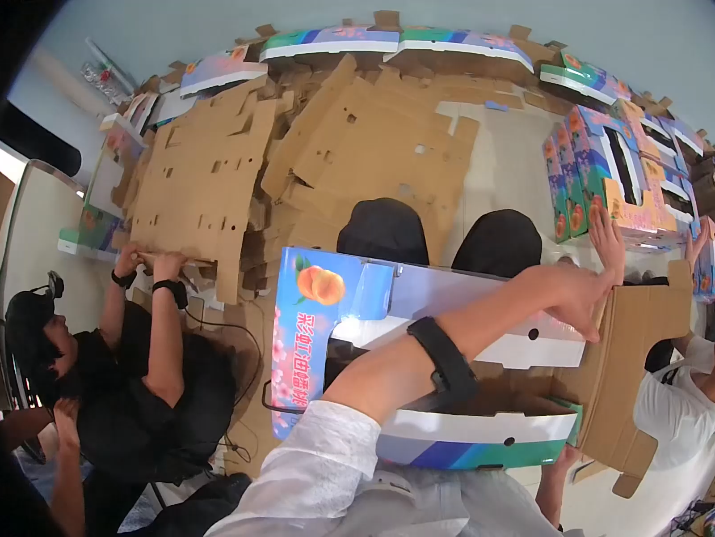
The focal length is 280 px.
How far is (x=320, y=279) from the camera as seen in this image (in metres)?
0.288

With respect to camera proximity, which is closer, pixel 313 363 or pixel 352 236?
pixel 313 363

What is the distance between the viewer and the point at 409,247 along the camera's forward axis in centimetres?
38.0

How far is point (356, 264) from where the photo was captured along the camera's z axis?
0.282 m

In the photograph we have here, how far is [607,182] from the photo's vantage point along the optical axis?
17.79 inches

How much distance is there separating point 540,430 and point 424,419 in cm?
15.2

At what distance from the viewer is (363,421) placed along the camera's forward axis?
19.9 cm

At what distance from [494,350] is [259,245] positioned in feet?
2.297

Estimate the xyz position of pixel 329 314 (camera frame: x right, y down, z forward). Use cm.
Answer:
(-3.0, 4.9, 28.7)

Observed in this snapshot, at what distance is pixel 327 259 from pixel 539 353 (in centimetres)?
27.1

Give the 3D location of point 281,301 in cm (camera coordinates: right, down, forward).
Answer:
(-8.5, 3.6, 29.8)

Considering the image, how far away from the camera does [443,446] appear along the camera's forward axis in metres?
0.262

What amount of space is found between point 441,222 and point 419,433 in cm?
61.4

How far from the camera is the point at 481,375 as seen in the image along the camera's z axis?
344 millimetres

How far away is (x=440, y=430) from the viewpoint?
0.262m

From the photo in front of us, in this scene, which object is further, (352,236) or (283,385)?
(352,236)

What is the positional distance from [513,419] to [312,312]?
262 mm

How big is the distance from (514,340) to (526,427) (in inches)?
4.43

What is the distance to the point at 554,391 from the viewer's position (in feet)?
0.996

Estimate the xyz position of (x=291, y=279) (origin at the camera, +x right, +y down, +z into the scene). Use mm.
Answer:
(-73, 12, 295)
